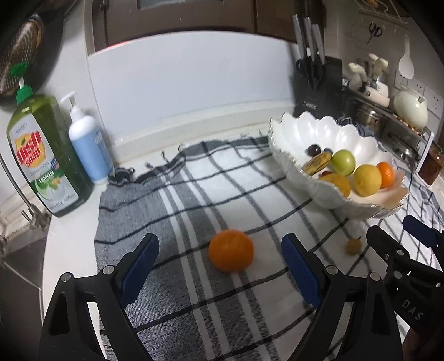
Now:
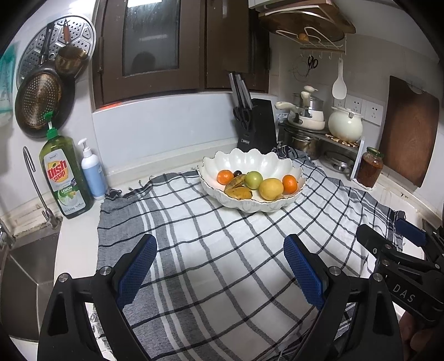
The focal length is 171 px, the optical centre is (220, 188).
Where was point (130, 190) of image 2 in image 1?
[148, 168]
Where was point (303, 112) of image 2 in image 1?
[370, 82]
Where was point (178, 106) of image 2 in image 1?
[223, 46]
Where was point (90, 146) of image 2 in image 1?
[83, 104]
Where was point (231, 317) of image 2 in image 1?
out of view
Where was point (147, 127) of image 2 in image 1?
[175, 72]
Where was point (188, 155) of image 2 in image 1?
[234, 116]
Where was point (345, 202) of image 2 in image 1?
[420, 202]
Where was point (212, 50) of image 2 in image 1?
out of view
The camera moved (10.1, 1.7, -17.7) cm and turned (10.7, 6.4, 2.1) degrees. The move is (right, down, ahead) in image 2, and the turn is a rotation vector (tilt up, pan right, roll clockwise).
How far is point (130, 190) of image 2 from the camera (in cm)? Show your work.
Match in image 1: (148, 168)
Lens distortion: too large to triangulate
Depth by eye ~ 47.0 cm
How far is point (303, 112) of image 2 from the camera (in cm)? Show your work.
Match in image 1: (370, 82)
Lens distortion: too large to triangulate
Depth by eye ~ 60.0 cm
